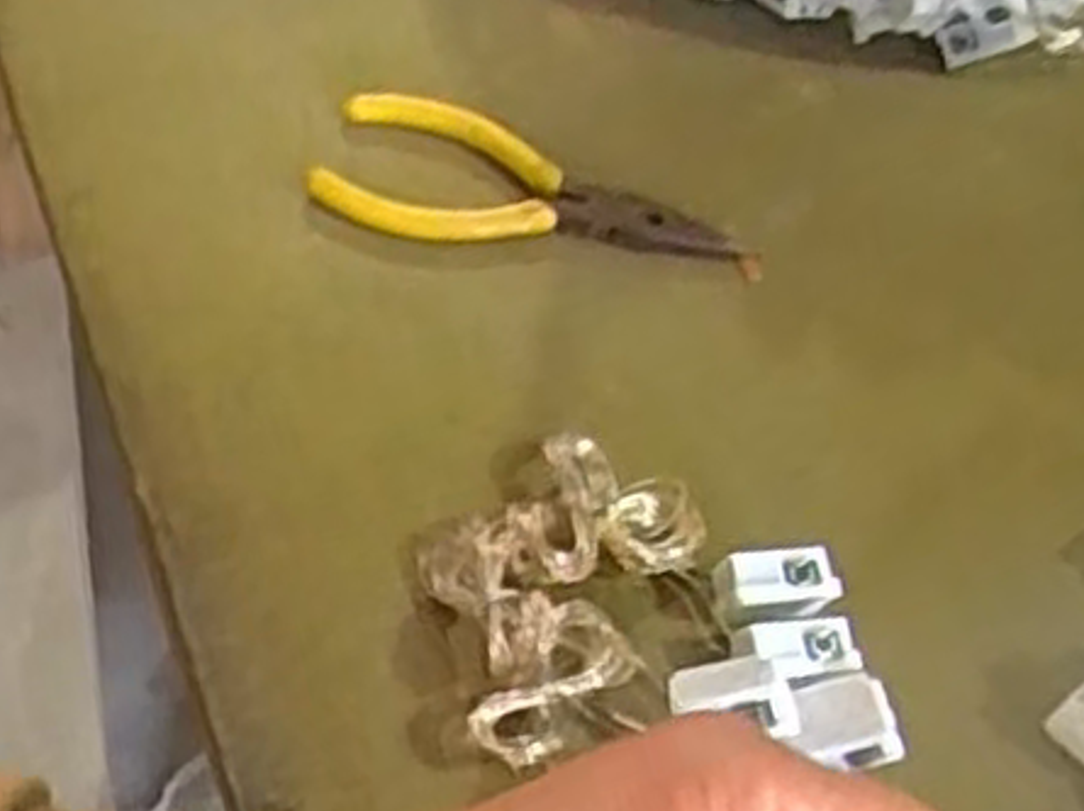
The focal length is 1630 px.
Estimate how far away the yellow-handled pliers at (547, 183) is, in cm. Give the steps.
Edges: (319, 169), (751, 276)
True span across the view ≈ 13.1 cm
Span in pixels = √((751 − 319)² + (276 − 169)²) = 445 px
Depth = focal length × true span / span in pixels = 1630 × 13.1 / 445 = 48.0 cm
